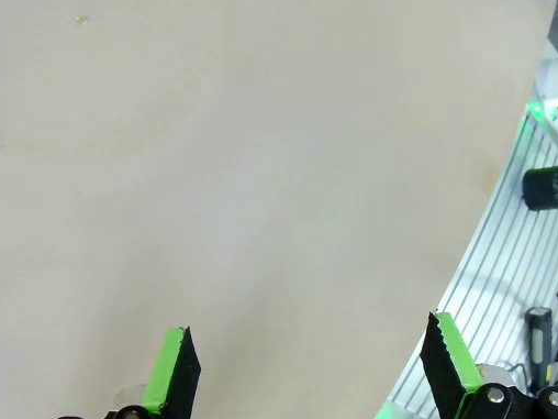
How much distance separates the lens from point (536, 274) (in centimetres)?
65.0

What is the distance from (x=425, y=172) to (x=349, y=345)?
19.2 cm

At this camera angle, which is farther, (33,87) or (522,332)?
(522,332)

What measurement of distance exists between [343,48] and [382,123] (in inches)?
3.33

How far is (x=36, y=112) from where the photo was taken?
0.279 m

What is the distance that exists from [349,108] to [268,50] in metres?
0.094

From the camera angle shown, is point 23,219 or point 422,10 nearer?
point 23,219

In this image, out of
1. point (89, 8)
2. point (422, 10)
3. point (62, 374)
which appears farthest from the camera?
point (422, 10)

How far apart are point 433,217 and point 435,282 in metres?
0.068

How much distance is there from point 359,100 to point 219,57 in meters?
0.140

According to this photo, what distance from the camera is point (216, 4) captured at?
334 mm

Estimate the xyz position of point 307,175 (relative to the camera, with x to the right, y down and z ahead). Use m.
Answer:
(0.025, -0.030, 0.350)

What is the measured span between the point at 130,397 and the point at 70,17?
329 millimetres

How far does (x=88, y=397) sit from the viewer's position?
10.85 inches

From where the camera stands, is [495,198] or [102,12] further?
[495,198]

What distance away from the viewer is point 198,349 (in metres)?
0.308

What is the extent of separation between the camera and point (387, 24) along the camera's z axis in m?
0.393

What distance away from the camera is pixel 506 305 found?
61.7 centimetres

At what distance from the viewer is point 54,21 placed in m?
0.287

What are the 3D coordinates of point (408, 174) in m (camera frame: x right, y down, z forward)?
(0.130, -0.036, 0.386)

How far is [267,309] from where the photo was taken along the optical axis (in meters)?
0.330

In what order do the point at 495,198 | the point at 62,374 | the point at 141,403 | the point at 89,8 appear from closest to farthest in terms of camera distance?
the point at 141,403
the point at 62,374
the point at 89,8
the point at 495,198

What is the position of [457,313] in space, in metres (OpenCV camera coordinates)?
(0.285, 0.164, 0.576)
